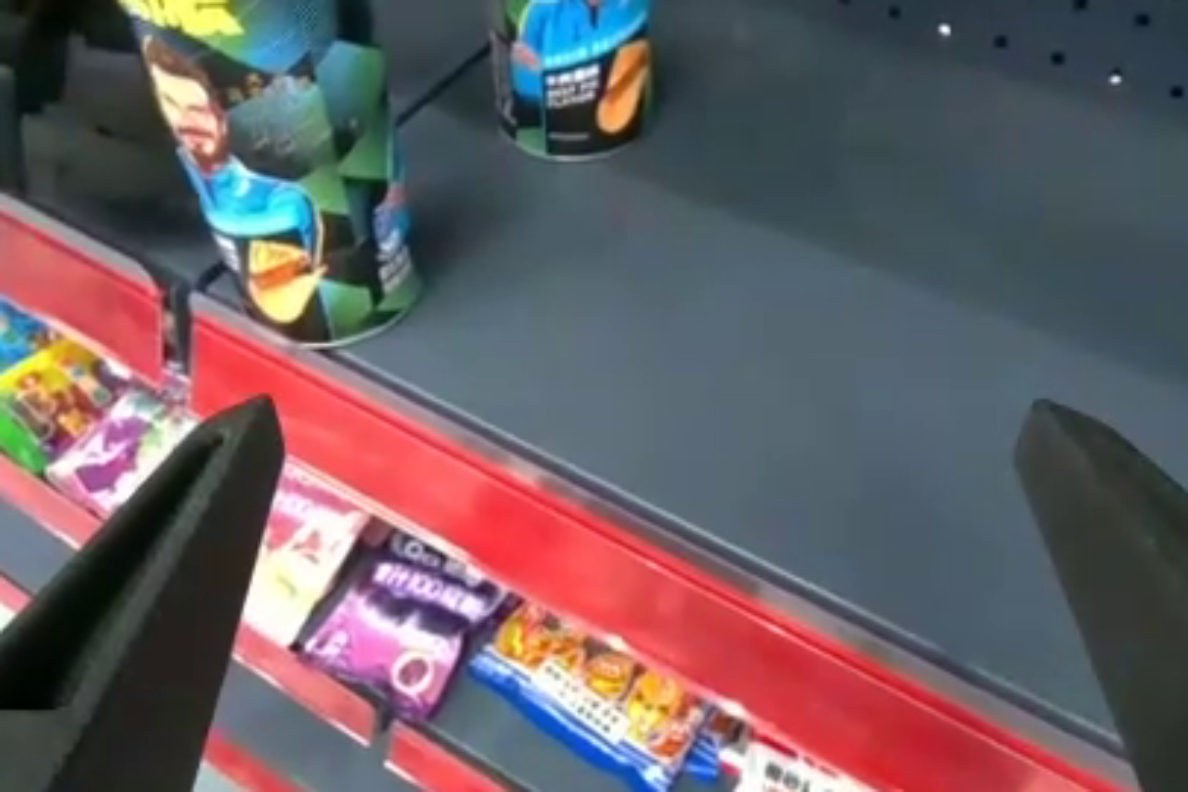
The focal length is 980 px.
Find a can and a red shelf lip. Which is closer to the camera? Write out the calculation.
Can: pixel (570, 27), depth ~ 35.4 cm
Red shelf lip: pixel (969, 772), depth ~ 26.0 cm
Depths: 26.0 < 35.4
Answer: red shelf lip
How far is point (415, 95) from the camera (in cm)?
43.5
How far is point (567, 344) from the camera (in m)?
0.337
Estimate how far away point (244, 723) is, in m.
1.092
